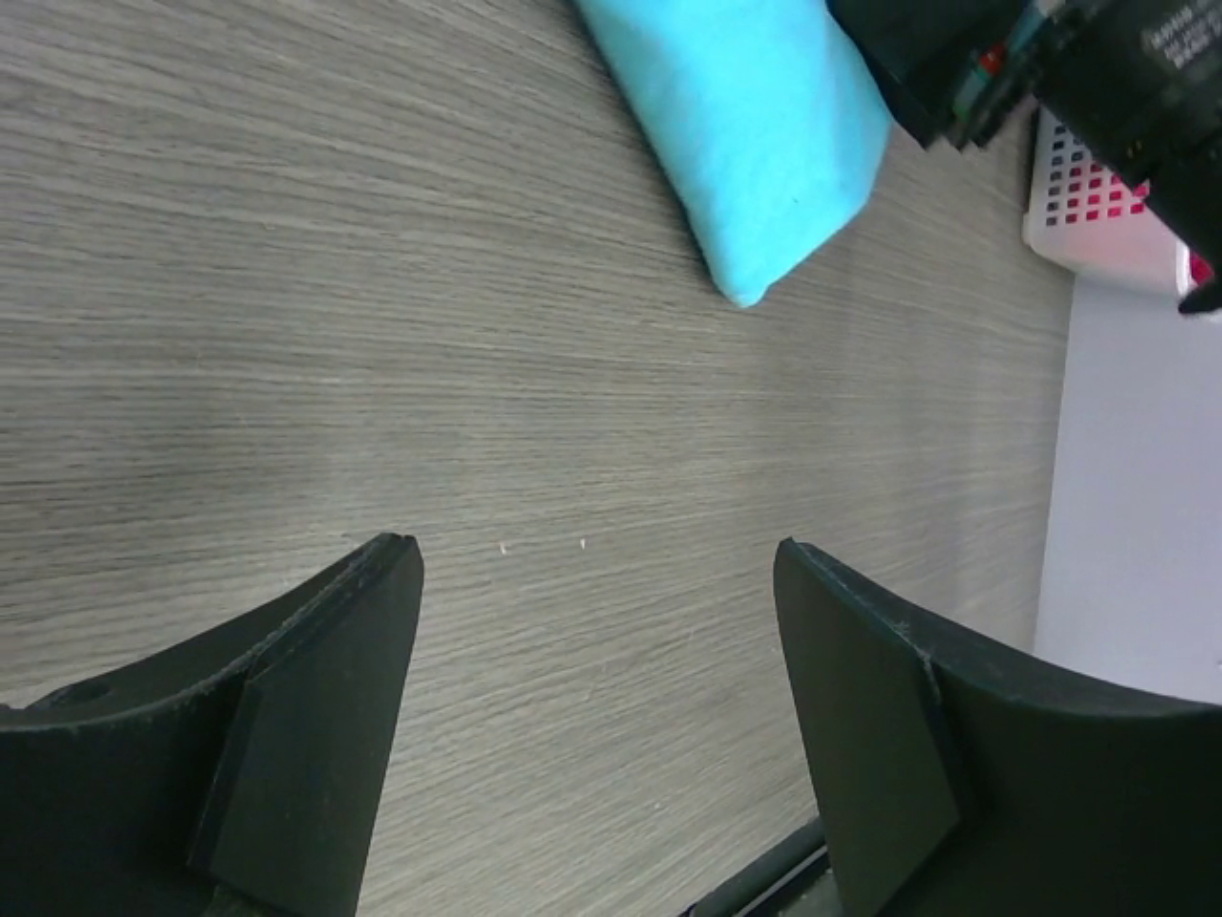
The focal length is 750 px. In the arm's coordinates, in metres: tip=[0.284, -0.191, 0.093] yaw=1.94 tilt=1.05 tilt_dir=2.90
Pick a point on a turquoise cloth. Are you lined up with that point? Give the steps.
Turquoise cloth: at (757, 104)
Going straight down, the gripper lands at: (389, 511)
Error right in the picture ~ 0.117 m
Error up in the picture ~ 0.131 m
Picture right, in the arm's axes = (cos(yaw), sin(yaw)) = (cos(1.94), sin(1.94)) = (-0.361, 0.933)
Picture up, in the arm's axes = (-sin(yaw), cos(yaw)) = (-0.933, -0.361)
Move = error right * picture right + error up * picture up = 0.117 * (-0.361, 0.933) + 0.131 * (-0.933, -0.361) = (-0.164, 0.062) m
Goal = tip + move = (0.284, -0.191) + (-0.164, 0.062) = (0.120, -0.129) m
Distance to move = sqrt((-0.164)**2 + 0.062**2) = 0.175 m
Lined up (within 0.02 m)? 0.175 >= 0.02, so no
